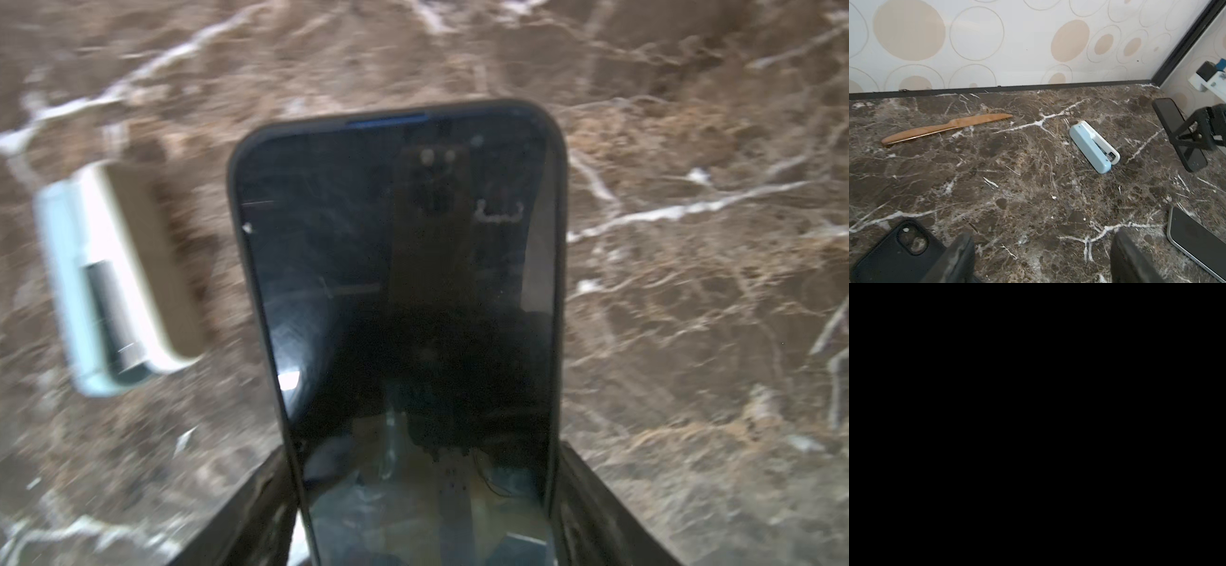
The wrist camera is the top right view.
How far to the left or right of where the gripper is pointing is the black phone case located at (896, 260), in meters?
left by 0.159 meters

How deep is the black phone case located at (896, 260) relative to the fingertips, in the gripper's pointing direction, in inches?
3.9 inches

